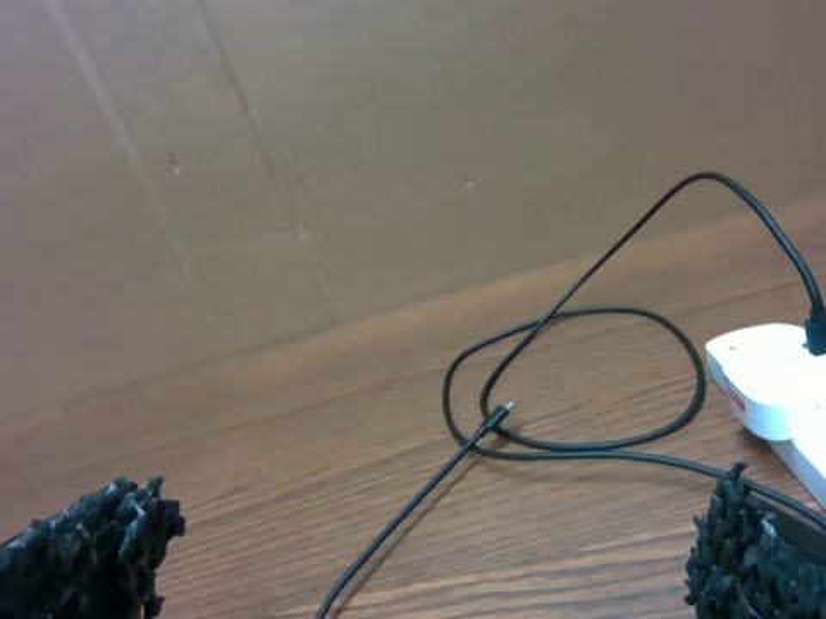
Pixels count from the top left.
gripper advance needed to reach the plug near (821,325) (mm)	174
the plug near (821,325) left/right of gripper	right
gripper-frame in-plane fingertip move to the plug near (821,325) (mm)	right 189, down 50
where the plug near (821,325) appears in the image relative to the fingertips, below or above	above
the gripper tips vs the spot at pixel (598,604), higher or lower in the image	higher
